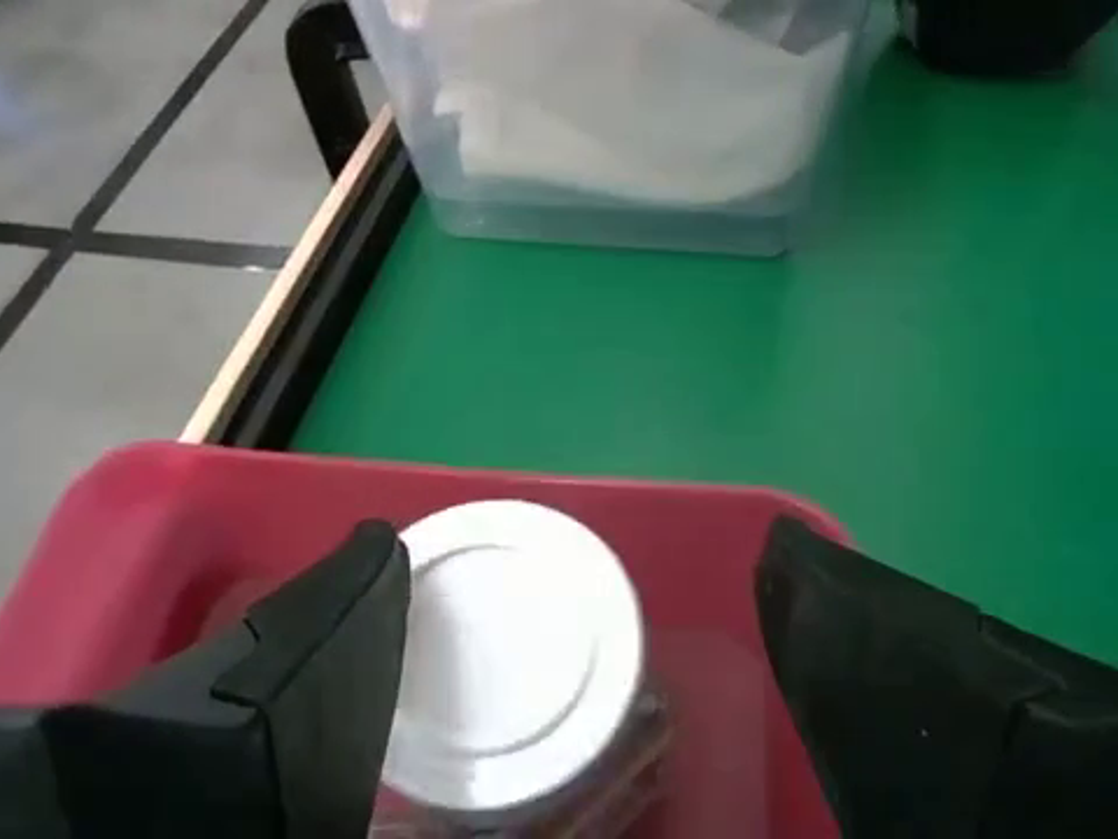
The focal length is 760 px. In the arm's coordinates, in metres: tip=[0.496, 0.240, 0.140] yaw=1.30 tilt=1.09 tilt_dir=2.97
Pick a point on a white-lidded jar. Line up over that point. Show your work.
White-lidded jar: pixel (515, 628)
Where the gripper would land: (580, 558)
Error right in the picture ~ -0.009 m
Error up in the picture ~ -0.012 m
Picture right, in the arm's axes = (cos(yaw), sin(yaw)) = (cos(1.30), sin(1.30)) = (0.267, 0.964)
Picture up, in the arm's axes = (-sin(yaw), cos(yaw)) = (-0.964, 0.267)
Move = error right * picture right + error up * picture up = -0.009 * (0.267, 0.964) + (-0.012) * (-0.964, 0.267) = (0.009, -0.012) m
New position = tip + move = (0.496, 0.240) + (0.009, -0.012) = (0.505, 0.228) m
Distance to move = sqrt(0.009**2 + (-0.012)**2) = 0.015 m
Lined up before moving (within 0.02 m)? 0.015 < 0.02, so yes
